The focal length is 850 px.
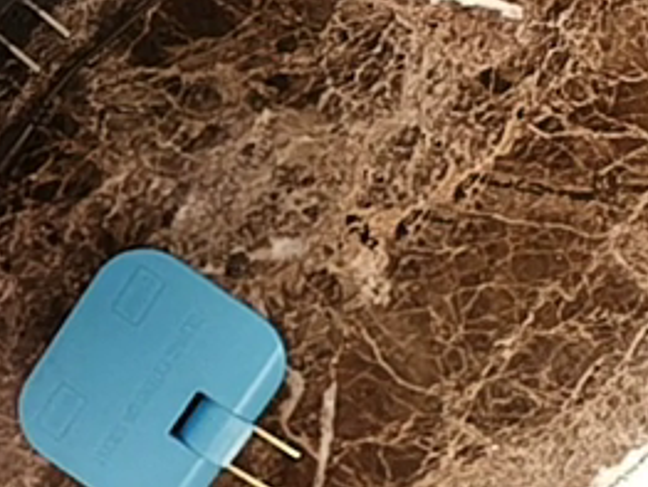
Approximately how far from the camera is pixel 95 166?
9.21 inches

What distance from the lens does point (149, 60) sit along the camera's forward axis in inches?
9.29

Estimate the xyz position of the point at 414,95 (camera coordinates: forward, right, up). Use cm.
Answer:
(24.1, 2.6, 4.2)

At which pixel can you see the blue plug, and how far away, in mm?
(157, 419), 217 mm

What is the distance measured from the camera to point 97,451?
0.22 metres

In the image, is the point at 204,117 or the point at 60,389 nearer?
the point at 60,389

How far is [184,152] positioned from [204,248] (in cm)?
2.8

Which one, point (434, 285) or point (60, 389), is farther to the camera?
point (434, 285)

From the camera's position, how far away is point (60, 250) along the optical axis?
23.3 cm

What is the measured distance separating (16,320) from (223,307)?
63 millimetres

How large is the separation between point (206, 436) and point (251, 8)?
12.1 cm

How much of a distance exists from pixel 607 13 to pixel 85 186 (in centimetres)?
16.5

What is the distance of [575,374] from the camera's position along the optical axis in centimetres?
24.2

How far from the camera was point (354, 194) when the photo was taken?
0.24 meters

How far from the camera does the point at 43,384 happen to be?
215mm

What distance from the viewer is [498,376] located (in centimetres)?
24.0

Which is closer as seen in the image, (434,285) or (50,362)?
(50,362)

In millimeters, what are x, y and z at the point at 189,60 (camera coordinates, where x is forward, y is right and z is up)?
(237, -38, 52)
